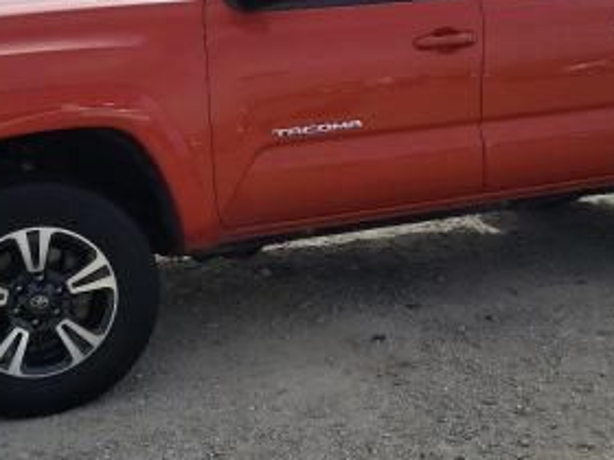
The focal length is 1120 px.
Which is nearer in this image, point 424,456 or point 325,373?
point 424,456

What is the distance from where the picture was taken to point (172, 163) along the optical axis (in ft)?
13.1

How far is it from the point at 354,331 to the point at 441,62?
47.7 inches

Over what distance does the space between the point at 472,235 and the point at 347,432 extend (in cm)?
260

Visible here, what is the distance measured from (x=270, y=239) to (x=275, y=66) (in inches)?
27.5

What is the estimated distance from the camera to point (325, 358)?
4.53m

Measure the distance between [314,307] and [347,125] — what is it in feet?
3.62

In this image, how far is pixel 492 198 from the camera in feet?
15.6

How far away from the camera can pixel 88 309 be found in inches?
160

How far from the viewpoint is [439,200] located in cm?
463

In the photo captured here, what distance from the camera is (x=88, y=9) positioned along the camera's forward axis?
3.92 meters

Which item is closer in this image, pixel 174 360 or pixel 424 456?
pixel 424 456

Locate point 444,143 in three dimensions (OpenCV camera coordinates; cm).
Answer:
(55, -35, 450)

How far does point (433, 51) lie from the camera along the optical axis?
14.4 feet

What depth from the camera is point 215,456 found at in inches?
146

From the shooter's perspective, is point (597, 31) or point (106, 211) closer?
point (106, 211)

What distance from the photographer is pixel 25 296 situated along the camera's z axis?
3.91m

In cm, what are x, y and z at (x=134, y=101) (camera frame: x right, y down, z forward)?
(-60, -45, 389)

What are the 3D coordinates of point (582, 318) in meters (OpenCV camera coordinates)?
(1.22, 0.39, 4.94)

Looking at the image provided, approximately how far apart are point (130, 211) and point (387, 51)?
1.17m

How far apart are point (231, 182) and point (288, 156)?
24cm
